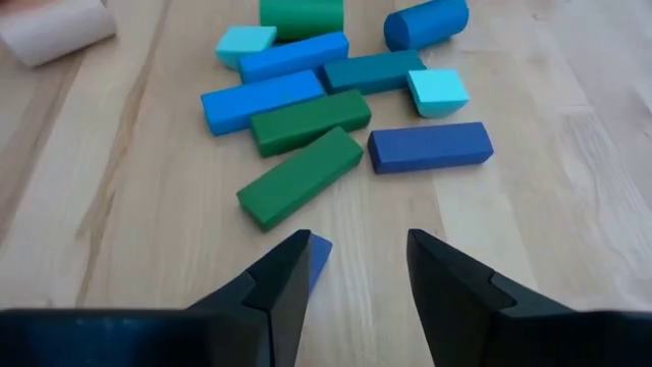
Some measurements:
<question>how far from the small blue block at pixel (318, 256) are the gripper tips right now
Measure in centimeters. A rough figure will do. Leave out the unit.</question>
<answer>7</answer>
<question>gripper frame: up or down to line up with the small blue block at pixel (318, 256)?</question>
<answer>down</answer>
